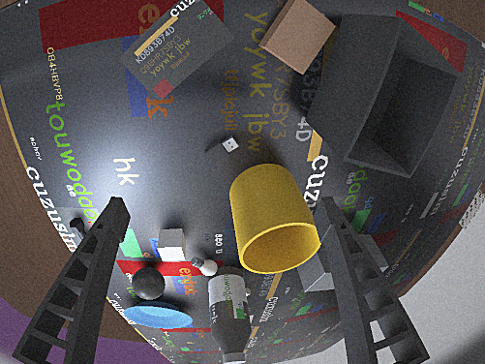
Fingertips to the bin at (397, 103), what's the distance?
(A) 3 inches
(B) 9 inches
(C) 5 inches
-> B
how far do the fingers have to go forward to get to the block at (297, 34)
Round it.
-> 4 inches
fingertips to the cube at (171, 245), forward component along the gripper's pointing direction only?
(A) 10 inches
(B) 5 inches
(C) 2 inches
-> C
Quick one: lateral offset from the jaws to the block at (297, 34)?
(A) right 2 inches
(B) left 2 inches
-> A
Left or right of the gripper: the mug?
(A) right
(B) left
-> A
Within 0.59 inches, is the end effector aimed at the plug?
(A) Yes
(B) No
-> B
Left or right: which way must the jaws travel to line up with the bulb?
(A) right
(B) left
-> B
